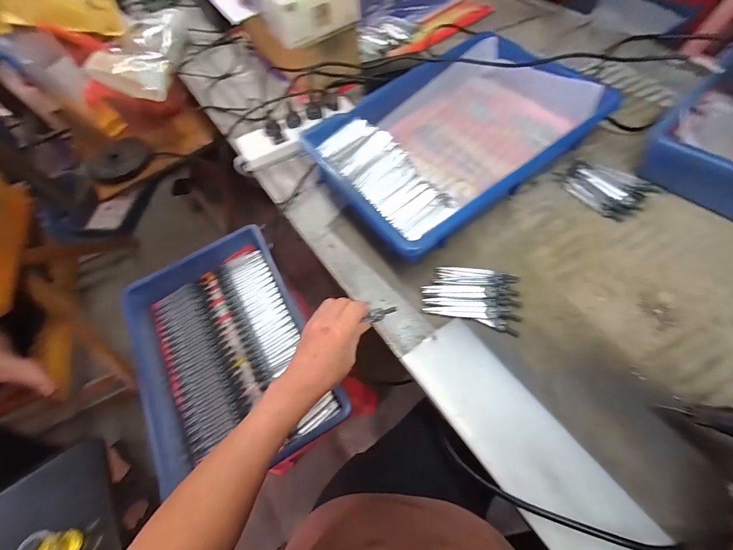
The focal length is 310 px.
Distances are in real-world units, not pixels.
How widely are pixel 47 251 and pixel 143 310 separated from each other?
62.4 cm

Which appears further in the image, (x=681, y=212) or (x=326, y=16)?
(x=326, y=16)

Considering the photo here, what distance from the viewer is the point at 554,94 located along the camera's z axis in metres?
0.53

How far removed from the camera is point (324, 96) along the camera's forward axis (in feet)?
1.93

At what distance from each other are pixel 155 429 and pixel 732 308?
80.8 centimetres

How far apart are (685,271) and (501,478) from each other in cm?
37.1

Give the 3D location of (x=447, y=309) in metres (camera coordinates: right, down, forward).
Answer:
(0.107, 0.046, 0.413)

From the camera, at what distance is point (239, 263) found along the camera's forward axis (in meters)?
0.66

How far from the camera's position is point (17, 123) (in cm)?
132.8

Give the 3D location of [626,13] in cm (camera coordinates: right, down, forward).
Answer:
(69.5, -69.6, 83.0)

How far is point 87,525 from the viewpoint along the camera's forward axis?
449 millimetres

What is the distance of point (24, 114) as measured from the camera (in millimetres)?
1463

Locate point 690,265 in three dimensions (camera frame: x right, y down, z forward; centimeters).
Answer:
(43.2, -1.3, 41.5)

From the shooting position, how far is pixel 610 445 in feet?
1.08

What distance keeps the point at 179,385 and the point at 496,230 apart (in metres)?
0.61

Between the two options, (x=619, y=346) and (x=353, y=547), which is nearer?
(x=353, y=547)

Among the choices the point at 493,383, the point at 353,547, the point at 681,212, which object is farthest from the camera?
the point at 681,212

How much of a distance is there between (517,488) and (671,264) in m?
0.36

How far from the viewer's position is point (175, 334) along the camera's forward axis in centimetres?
60.5

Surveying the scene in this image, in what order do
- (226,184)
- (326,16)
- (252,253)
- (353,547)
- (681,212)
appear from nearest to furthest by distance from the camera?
1. (353,547)
2. (681,212)
3. (326,16)
4. (252,253)
5. (226,184)

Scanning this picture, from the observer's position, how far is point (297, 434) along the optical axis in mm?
504

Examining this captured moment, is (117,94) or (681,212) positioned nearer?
(681,212)

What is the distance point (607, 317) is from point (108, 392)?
1358 mm
